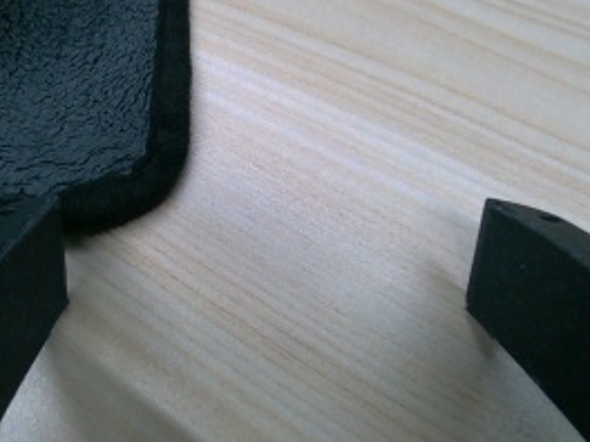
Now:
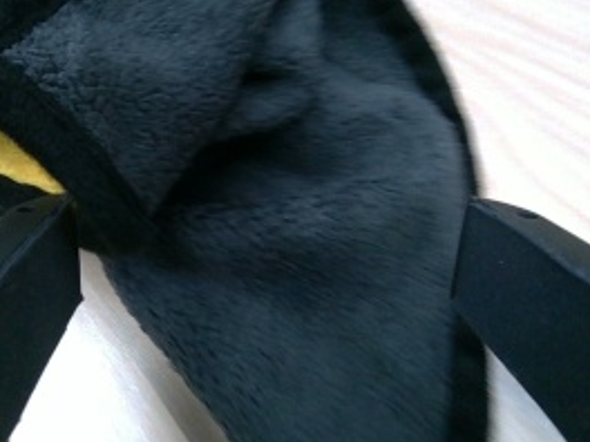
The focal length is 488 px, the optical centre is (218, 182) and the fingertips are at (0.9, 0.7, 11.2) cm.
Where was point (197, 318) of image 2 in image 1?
out of view
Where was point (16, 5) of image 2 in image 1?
out of view
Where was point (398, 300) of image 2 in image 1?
[103, 40]
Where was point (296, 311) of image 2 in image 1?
out of view
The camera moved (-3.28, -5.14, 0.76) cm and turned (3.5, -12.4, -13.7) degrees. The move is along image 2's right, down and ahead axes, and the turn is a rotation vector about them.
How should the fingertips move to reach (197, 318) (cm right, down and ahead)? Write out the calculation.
Same point in image 1: out of view, so can't triangulate
Depth ≈ 9.9 cm
Right of the camera = (x − centre x) × depth ÷ focal length = (197 − 218) × 9.9 ÷ 488 = -0.4 cm
Down from the camera = (y − centre y) × depth ÷ focal length = (318 − 182) × 9.9 ÷ 488 = 2.8 cm
From the fingertips = (right, down, depth) − fingertips = (-0.4, 2.8, 9.9) − (0.9, 0.7, 11.2) = (-1.3, 2.1, -1.3) cm
Between the fingers? maybe
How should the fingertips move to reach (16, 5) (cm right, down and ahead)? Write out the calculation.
Same point in image 1: out of view, so can't triangulate
Depth ≈ 8.1 cm
Right of the camera = (x − centre x) × depth ÷ focal length = (16 − 218) × 8.1 ÷ 488 = -3.4 cm
Down from the camera = (y − centre y) × depth ÷ focal length = (5 − 182) × 8.1 ÷ 488 = -2.9 cm
From the fingertips = (right, down, depth) − fingertips = (-3.4, -2.9, 8.1) − (0.9, 0.7, 11.2) = (-4.3, -3.6, -3.1) cm
Between the fingers? no
